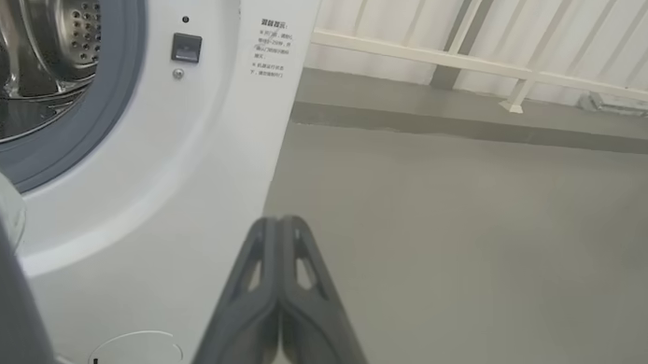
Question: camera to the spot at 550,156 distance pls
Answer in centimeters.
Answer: around 156.5 centimeters

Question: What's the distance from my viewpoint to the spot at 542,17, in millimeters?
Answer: around 1444 millimeters

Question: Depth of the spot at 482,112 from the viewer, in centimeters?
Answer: around 153.9 centimeters

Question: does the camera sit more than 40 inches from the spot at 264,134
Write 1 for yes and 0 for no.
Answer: 0

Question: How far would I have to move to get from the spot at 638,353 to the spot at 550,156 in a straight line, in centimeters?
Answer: around 79.8 centimeters

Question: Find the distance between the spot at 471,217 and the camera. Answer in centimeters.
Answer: around 112.2 centimeters

